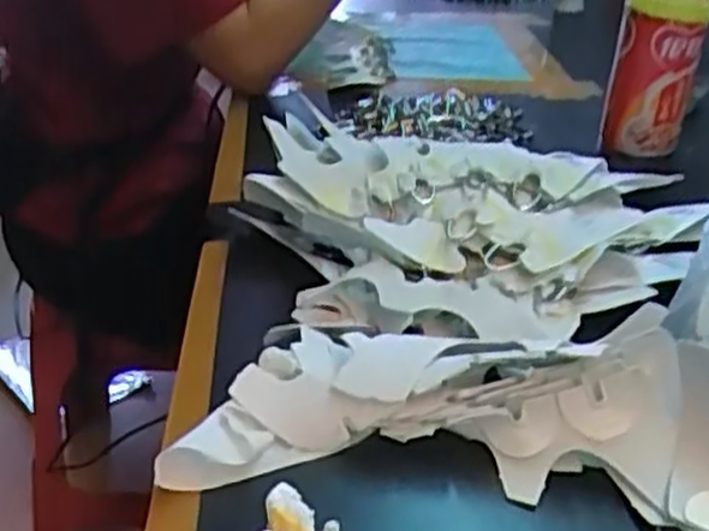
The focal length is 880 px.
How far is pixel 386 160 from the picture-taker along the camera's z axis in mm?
584

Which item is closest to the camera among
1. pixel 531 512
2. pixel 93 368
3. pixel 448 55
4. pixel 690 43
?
pixel 531 512

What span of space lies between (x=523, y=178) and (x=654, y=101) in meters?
0.229

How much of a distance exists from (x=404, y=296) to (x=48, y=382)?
2.649ft

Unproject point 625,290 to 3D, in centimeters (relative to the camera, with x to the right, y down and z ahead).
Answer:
(16.5, 1.5, 55.0)

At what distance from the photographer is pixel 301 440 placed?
0.433 meters

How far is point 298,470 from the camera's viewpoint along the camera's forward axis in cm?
42.1

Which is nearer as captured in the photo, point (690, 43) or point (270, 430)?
point (270, 430)

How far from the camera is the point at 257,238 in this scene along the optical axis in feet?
2.019

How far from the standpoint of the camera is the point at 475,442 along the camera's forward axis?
439 mm

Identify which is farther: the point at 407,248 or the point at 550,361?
the point at 407,248

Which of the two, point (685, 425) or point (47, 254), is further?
point (47, 254)

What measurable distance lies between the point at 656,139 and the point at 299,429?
1.531ft

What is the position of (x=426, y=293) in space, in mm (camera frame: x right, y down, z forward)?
(41, 16, 510)

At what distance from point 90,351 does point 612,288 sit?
0.680 metres

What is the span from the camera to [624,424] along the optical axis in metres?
0.423

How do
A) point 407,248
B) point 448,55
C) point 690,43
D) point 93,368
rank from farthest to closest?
point 93,368
point 448,55
point 690,43
point 407,248

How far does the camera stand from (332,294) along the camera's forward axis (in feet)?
1.737

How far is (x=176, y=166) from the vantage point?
96.7 centimetres

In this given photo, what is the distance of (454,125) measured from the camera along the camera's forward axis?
79.9 cm

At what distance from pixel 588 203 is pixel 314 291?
0.599 feet

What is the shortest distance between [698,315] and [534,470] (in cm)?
13.6

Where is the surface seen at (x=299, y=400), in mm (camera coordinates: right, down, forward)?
(-27, 68, 440)
